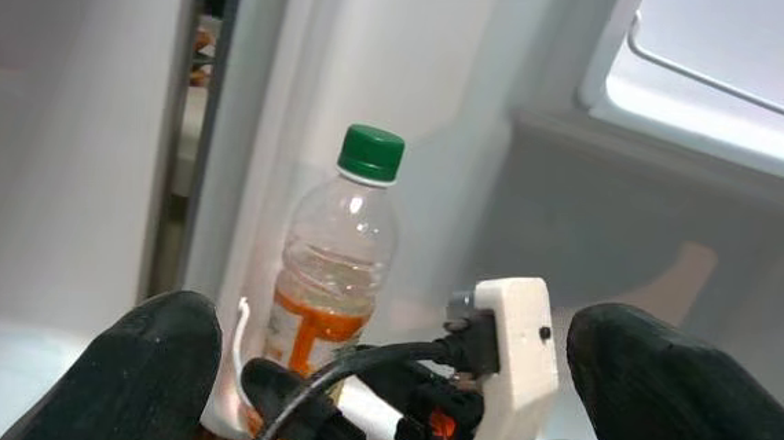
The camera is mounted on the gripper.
Before I pick it up, is the green cap wider than 17 millimetres? Answer: Yep.
